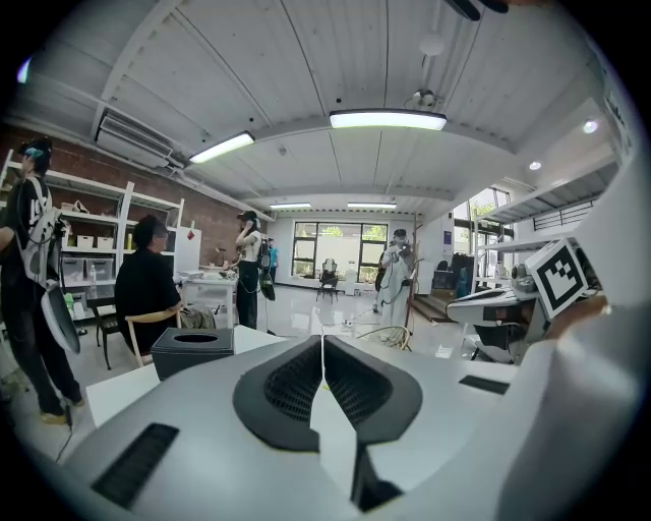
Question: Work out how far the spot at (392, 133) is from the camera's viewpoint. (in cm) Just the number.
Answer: 164.3

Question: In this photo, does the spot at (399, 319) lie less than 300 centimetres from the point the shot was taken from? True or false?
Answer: True.

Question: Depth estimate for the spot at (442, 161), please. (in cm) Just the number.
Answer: 190.6

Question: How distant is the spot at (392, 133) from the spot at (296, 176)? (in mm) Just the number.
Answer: 2119

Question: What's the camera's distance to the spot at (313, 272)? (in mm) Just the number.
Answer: 4936

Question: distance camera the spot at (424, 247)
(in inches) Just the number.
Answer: 175.2

